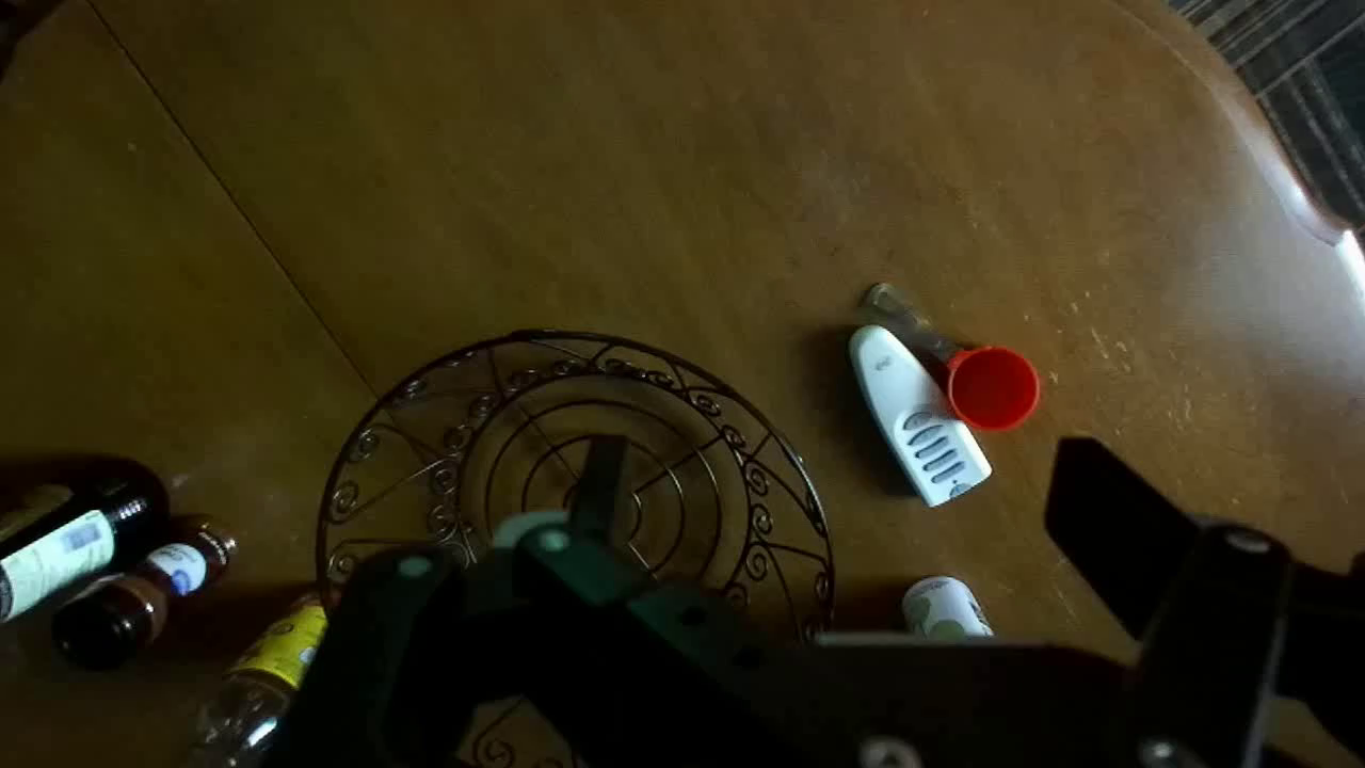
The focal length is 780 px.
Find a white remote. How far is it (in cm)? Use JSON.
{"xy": [931, 441], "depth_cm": 51.0}
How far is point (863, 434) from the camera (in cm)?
53.6
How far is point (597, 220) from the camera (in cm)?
50.6
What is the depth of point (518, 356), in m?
0.52
